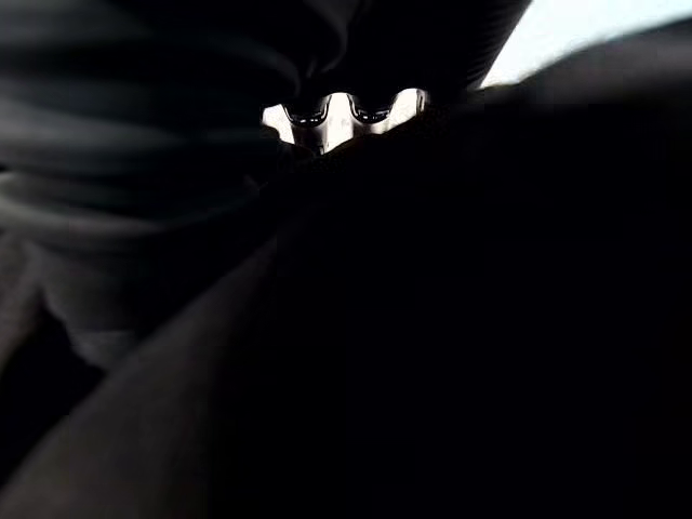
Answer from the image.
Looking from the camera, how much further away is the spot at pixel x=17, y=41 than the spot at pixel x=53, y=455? From the camera, the spot at pixel x=17, y=41 is more distant than the spot at pixel x=53, y=455 by 4.3 cm.
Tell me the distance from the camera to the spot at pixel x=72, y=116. From where the picture was taken, the spot at pixel x=72, y=116 is about 9.0 cm away.
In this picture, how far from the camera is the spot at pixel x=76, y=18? Measured from the camera, the spot at pixel x=76, y=18 is 8.5 cm away.
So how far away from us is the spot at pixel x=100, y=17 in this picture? The z-distance from the camera to the spot at pixel x=100, y=17 is 9.7 cm.
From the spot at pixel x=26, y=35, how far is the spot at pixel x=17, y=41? Going straight from the spot at pixel x=26, y=35 to the spot at pixel x=17, y=41 covers 0.3 cm.
